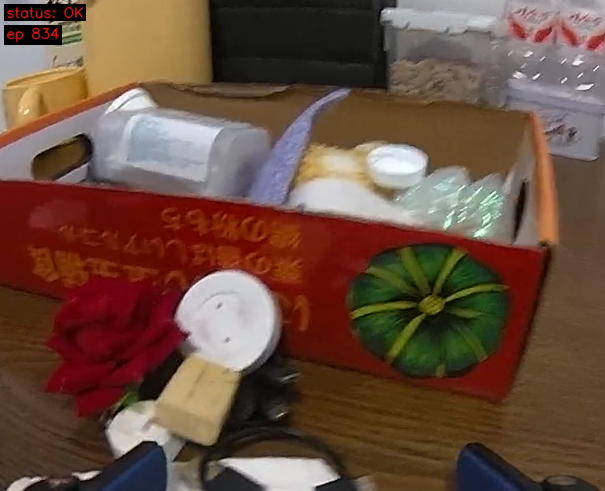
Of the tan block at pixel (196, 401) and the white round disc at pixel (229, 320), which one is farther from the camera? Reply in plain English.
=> In this photo, of the white round disc at pixel (229, 320) and the tan block at pixel (196, 401), the more distant one is the white round disc.
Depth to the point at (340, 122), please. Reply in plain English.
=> The range from the camera to the point at (340, 122) is 407 mm.
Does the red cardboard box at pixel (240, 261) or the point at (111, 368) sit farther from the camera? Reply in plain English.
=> Of the red cardboard box at pixel (240, 261) and the point at (111, 368), the more distant from the viewpoint is the red cardboard box at pixel (240, 261).
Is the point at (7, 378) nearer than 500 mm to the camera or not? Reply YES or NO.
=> YES.
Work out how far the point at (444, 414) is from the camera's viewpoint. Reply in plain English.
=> The point at (444, 414) appears at a camera distance of 198 mm.
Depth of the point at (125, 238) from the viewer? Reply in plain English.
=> From where the picture was taken, the point at (125, 238) is about 228 mm away.
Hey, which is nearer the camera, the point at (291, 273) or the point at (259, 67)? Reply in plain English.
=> Looking at the point at (291, 273) and the point at (259, 67), the camera sits closer to the point at (291, 273).
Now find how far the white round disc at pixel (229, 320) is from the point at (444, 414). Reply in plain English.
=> The segment joining the point at (444, 414) and the white round disc at pixel (229, 320) has a length of 89 mm.
